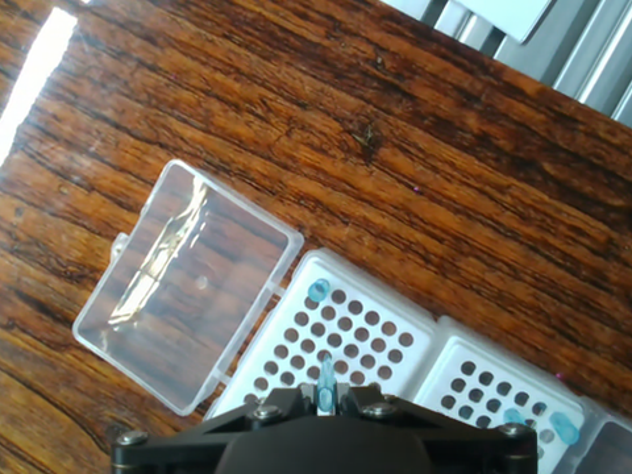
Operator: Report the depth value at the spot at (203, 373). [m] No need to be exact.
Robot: 0.38 m
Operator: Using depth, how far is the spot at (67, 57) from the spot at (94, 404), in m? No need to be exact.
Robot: 0.22 m
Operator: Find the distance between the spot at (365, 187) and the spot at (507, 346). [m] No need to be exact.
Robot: 0.13 m
